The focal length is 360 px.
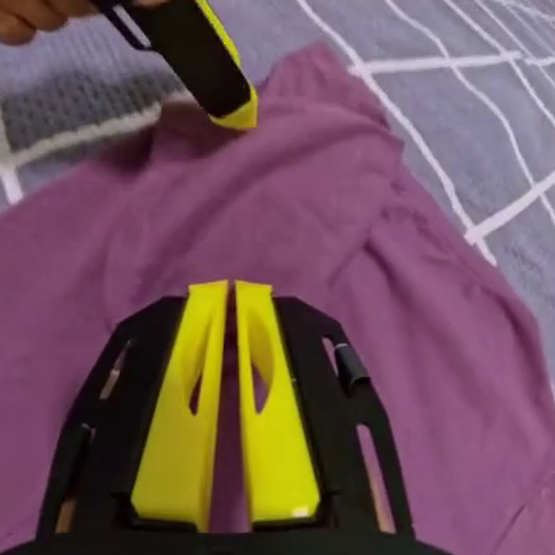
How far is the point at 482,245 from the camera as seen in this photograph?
290 millimetres

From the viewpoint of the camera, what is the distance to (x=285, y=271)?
0.200m

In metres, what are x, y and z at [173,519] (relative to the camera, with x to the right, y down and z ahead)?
(-0.018, 0.044, 0.055)

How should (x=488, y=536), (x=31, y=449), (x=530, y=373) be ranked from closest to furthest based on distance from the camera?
(x=31, y=449) < (x=488, y=536) < (x=530, y=373)

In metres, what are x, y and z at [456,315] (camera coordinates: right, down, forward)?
(0.127, 0.025, 0.241)

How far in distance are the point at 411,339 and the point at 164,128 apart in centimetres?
20.4

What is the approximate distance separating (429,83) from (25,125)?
37.5 cm

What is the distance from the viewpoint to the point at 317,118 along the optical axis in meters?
0.243

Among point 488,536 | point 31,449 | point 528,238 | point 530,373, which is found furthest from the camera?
point 528,238

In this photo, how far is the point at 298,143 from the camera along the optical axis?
228mm

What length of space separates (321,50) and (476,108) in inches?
8.30

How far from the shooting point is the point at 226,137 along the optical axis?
21.0cm

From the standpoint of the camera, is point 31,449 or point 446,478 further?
point 446,478

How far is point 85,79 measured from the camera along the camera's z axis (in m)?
0.222

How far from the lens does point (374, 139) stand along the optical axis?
0.827 ft

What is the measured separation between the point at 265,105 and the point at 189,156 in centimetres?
6.8

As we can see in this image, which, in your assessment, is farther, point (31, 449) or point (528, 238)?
point (528, 238)

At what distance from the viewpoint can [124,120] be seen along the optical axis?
221mm

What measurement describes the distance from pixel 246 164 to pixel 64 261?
0.118 meters

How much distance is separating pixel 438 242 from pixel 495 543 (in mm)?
236

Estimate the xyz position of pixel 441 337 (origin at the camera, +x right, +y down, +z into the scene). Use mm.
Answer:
(112, 39, 233)

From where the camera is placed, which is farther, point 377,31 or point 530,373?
point 377,31

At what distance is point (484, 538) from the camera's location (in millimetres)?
202
